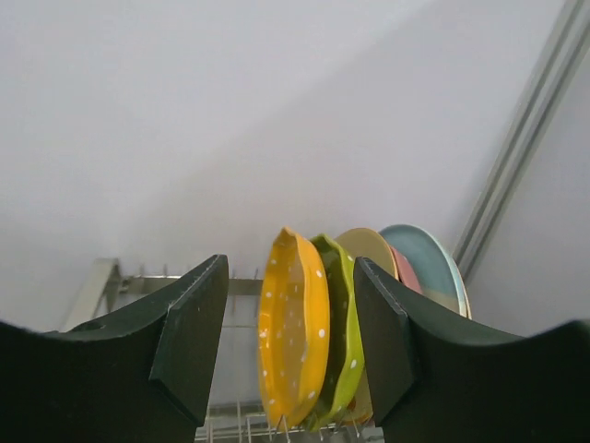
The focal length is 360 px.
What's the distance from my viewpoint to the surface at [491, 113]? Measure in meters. ~0.473 meters
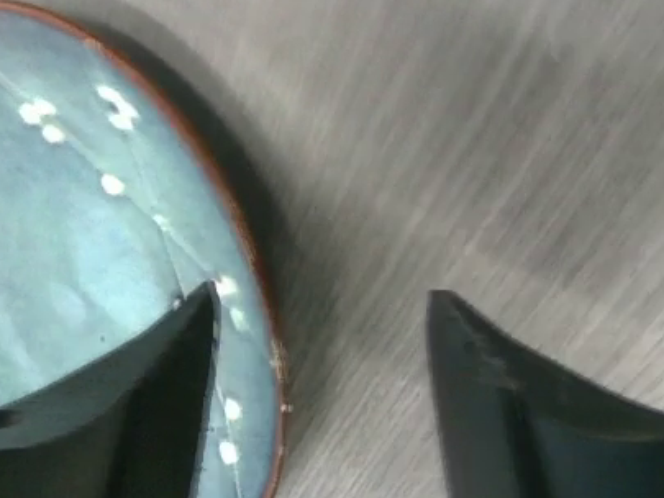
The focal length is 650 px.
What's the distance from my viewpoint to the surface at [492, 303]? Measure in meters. ~0.167 meters
